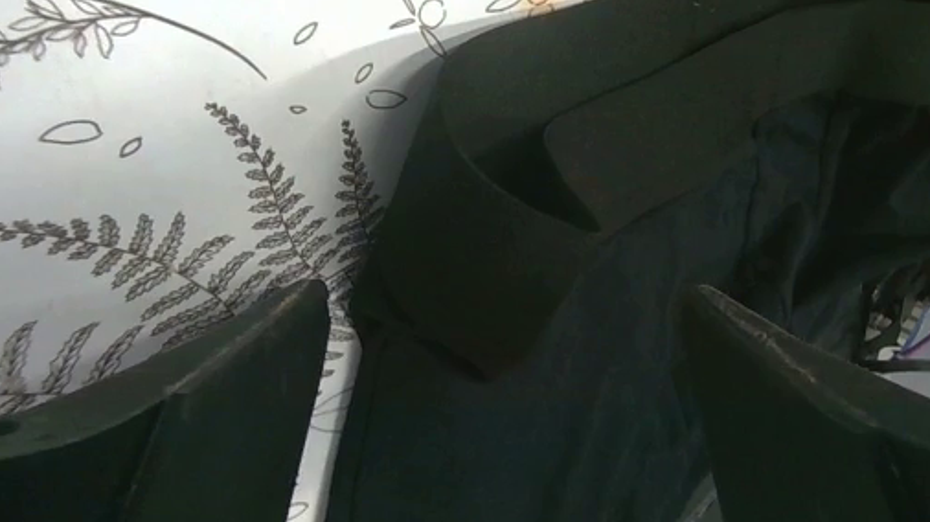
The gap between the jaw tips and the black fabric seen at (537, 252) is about 0.018m.
